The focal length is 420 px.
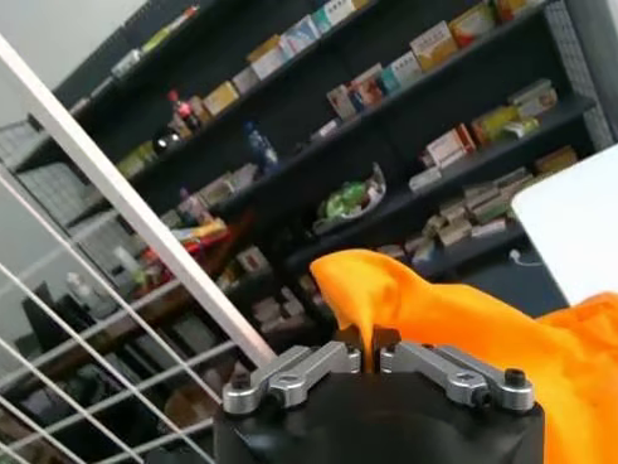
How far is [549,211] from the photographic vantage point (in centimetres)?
49.2

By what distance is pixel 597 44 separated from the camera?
4.304 feet

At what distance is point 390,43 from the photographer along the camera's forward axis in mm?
1635

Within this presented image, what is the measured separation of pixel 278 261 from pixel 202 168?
2.061 ft

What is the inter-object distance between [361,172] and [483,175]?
53.6 centimetres

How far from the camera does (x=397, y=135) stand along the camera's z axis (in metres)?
1.77

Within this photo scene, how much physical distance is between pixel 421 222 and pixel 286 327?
2.850 ft

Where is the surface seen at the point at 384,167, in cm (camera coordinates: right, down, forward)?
(34.1, -29.0, 184.8)

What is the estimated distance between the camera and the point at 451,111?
66.52 inches

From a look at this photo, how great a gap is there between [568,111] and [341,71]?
2.876ft

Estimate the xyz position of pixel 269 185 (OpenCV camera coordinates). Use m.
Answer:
(-0.180, -0.216, 1.988)

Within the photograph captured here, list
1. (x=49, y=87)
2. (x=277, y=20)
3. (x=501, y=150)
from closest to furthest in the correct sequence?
(x=501, y=150)
(x=277, y=20)
(x=49, y=87)

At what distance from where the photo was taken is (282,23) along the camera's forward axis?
5.498 ft

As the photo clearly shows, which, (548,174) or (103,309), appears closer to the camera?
(548,174)

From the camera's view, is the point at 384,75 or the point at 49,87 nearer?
the point at 384,75

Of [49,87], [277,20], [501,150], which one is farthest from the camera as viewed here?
[49,87]

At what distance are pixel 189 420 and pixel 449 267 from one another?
1.43 metres

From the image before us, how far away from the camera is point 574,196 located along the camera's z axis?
0.48 meters

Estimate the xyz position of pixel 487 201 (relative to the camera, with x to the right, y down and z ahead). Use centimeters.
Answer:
(74.7, -12.9, 168.1)

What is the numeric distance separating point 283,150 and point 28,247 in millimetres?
1448

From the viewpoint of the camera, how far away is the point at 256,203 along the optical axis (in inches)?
80.33

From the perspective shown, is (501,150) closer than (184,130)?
Yes

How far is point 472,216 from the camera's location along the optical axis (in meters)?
1.74
